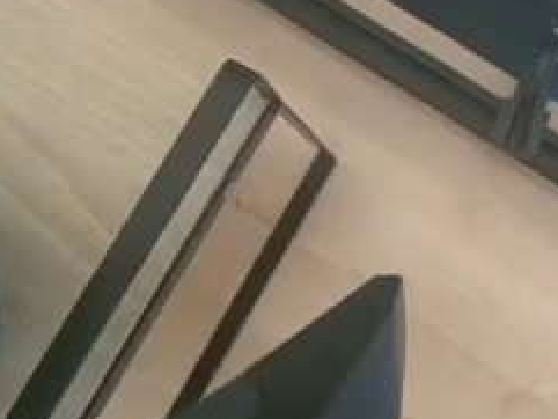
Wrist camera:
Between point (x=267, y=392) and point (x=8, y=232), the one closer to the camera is point (x=267, y=392).
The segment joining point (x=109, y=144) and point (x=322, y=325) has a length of 7.7 in.
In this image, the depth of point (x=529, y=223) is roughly 15.2 in.
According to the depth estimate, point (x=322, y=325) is 3.5 in from the camera.
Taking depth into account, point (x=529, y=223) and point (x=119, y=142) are 8.7 in apart.
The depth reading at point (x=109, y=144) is 10.7 in.
